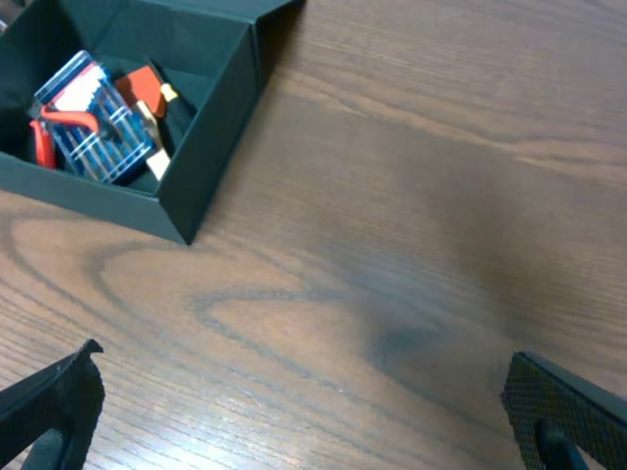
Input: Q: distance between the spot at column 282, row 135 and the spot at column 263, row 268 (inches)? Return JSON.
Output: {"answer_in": 5.3}
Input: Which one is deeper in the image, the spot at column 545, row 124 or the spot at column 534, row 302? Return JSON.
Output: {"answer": "spot at column 545, row 124"}
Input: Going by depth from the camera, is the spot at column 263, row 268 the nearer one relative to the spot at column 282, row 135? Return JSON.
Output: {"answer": true}
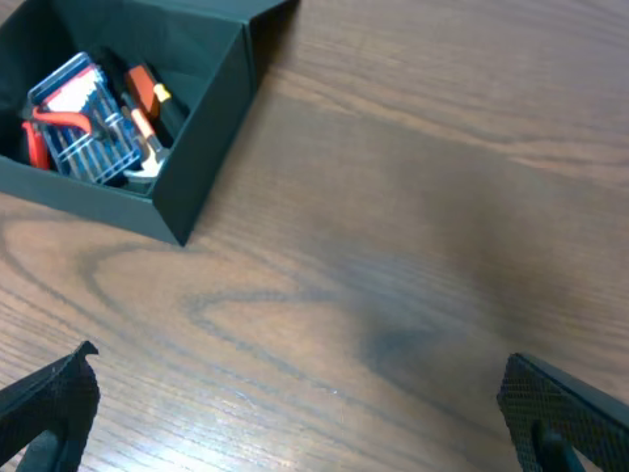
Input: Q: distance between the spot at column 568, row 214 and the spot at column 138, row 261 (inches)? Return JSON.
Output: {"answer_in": 14.3}
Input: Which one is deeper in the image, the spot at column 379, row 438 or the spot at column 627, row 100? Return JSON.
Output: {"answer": "spot at column 627, row 100"}
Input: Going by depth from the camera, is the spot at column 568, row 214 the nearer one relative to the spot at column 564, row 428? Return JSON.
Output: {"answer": false}
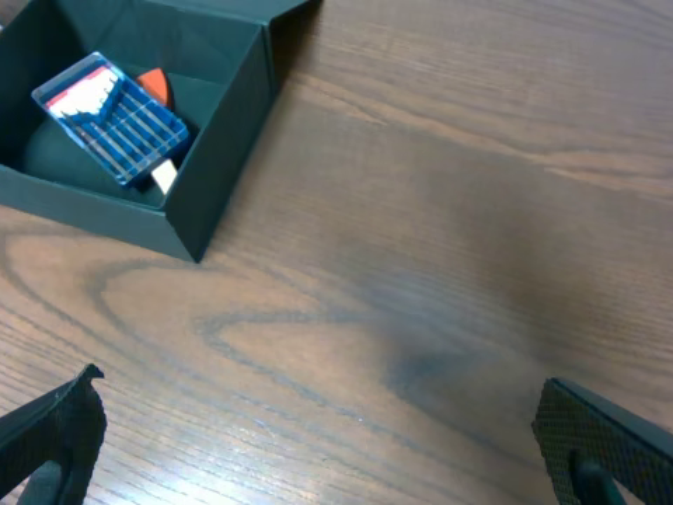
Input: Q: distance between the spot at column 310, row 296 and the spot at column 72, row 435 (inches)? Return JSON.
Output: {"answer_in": 10.1}
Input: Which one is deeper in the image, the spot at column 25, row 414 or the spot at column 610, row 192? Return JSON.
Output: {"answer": "spot at column 610, row 192"}
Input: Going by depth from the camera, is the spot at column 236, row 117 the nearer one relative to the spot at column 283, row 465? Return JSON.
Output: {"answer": false}
